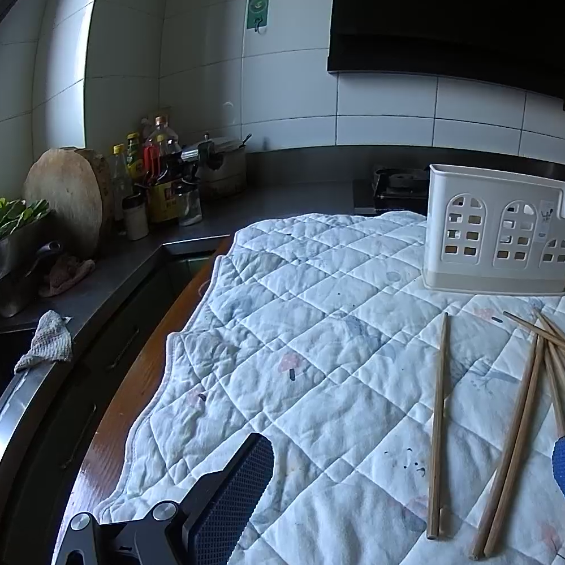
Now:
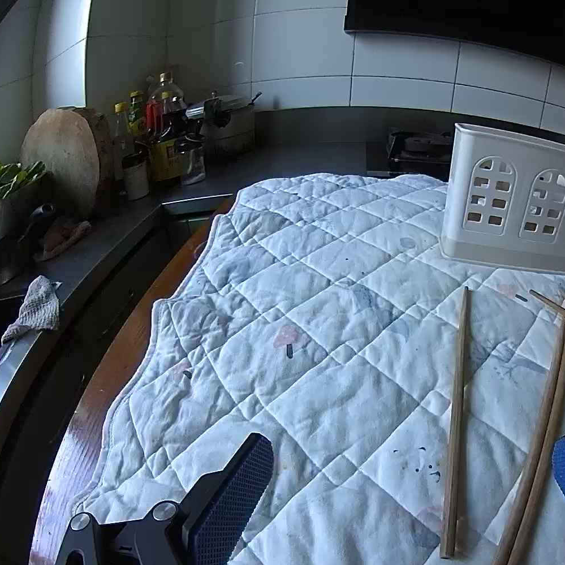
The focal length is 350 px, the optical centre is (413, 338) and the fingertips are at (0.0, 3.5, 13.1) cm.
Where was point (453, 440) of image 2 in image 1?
[435, 442]
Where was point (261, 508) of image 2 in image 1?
[272, 504]
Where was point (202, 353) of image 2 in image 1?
[214, 379]
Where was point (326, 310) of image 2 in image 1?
[322, 339]
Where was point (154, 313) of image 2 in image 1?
[169, 344]
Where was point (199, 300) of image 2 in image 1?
[209, 333]
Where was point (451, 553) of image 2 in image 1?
[436, 534]
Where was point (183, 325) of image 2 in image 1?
[196, 355]
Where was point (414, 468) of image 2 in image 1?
[403, 466]
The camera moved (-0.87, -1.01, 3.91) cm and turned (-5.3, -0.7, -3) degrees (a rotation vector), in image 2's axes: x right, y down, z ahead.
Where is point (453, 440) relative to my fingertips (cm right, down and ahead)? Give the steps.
Match in image 1: (435, 442)
Lens distortion: small
Without the rotation = (435, 442) rotated by (5.3, 0.7, 3) degrees = (434, 409)
Parallax in y = 409 - 440 = -31 px
Pixels from centre = 409 - 338 = 71 px
Depth = (focal length · move down - pixels from centre · move ahead) / parallax = (350 · (-1.01) - 71 · 3.91) / (-31) = (-353.5 - 277.61) / (-31) = -631.11 / (-31) = 20.4 cm
Right of the camera ≈ 2.5 cm
Down from the camera ≈ 6.1 cm
From the fingertips = (right, down, depth) - fingertips = (2.5, 6.1, 20.4) - (0.0, 3.5, 13.1) = (2.5, 2.6, 7.3) cm
Between the fingers? no
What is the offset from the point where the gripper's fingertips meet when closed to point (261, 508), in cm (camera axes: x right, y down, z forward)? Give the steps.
Match in image 1: (272, 504)
Lens distortion: large, but it has little effect on this depth
Without the rotation = (272, 504) rotated by (5.3, 0.7, 3) degrees = (275, 458)
Parallax in y = 458 - 508 = -50 px
Pixels from centre = 458 - 338 = 120 px
Depth = (focal length · move down - pixels from centre · move ahead) / parallax = (350 · (-1.01) - 120 · 3.91) / (-50) = (-353.5 - 469.2) / (-50) = -822.7 / (-50) = 16.5 cm
Right of the camera ≈ -8.4 cm
Down from the camera ≈ 9.5 cm
From the fingertips = (right, down, depth) - fingertips = (-8.4, 9.5, 16.5) - (0.0, 3.5, 13.1) = (-8.4, 6.0, 3.4) cm
Between the fingers? no
